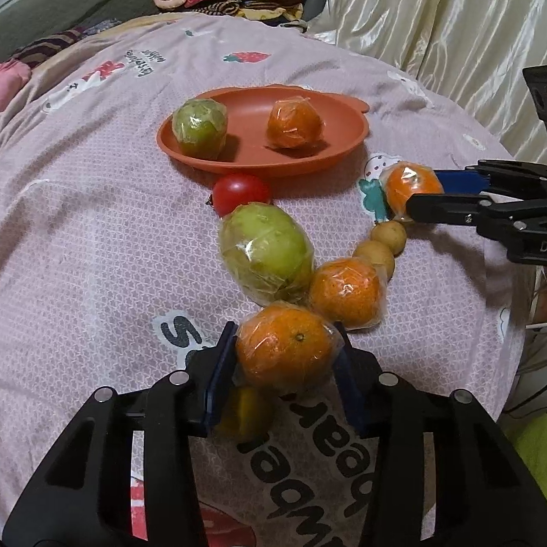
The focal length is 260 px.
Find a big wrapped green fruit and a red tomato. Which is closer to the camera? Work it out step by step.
Big wrapped green fruit: pixel (266, 255), depth ~ 10.8 cm
Red tomato: pixel (240, 194), depth ~ 13.5 cm
Compare the depths: 10.8 < 13.5
Answer: big wrapped green fruit
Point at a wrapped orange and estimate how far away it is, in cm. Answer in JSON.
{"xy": [294, 123], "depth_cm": 15.0}
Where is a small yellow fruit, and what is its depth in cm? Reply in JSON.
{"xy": [247, 414], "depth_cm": 9.0}
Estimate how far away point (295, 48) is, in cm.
32.1
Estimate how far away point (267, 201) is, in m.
0.141
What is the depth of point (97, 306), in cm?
10.5
